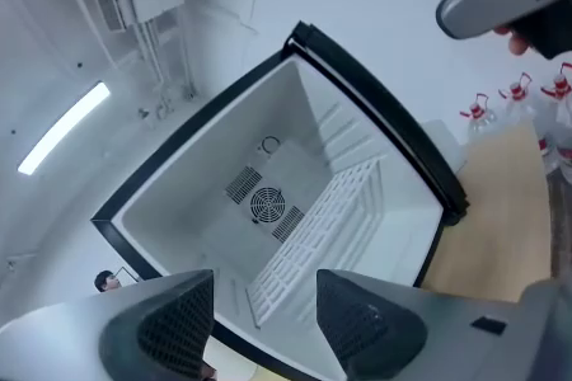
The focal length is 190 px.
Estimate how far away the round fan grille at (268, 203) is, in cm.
45.3
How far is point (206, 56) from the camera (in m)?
2.304
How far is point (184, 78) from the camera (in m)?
2.847
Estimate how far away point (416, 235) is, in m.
0.311
